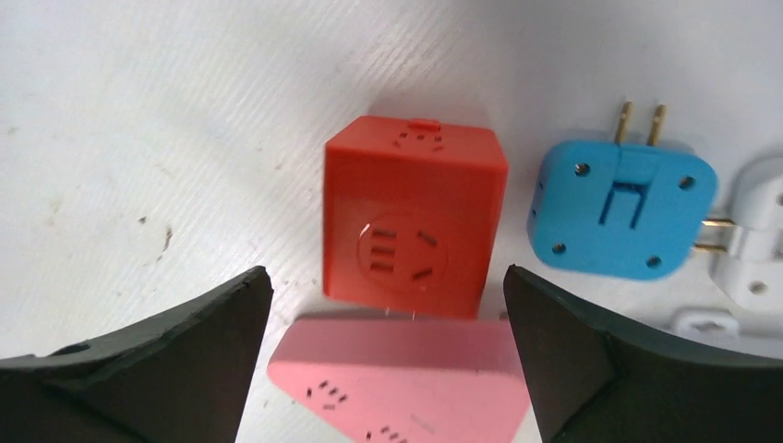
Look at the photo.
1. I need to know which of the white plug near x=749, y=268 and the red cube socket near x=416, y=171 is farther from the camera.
white plug
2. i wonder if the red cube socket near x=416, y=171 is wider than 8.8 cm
No
